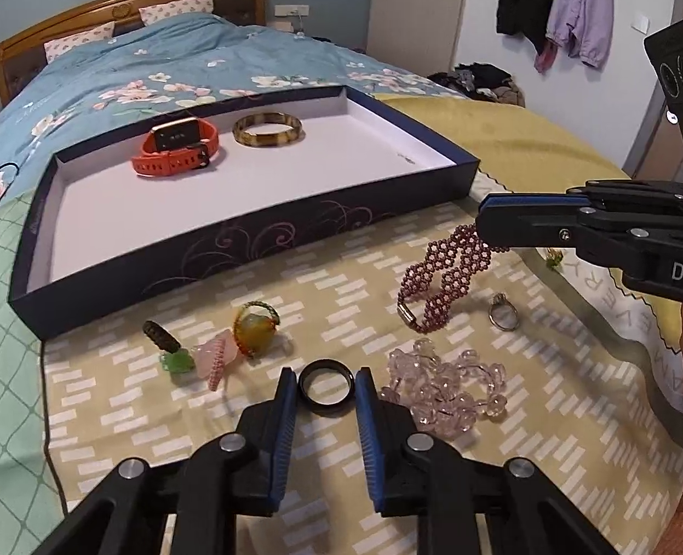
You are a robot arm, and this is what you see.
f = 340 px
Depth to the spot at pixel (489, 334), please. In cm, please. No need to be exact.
Roughly 16 cm.
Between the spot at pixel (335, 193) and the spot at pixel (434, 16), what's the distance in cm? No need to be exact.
The distance is about 227 cm.
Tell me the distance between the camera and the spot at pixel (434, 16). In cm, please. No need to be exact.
162 cm from the camera.
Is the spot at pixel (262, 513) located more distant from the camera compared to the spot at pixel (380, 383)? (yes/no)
No
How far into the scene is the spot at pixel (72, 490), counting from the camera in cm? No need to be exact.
About 8 cm from the camera.
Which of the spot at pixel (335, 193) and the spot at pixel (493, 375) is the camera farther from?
The farther one is the spot at pixel (335, 193).
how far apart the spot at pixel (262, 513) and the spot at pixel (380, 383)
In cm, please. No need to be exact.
It comes to 8 cm.
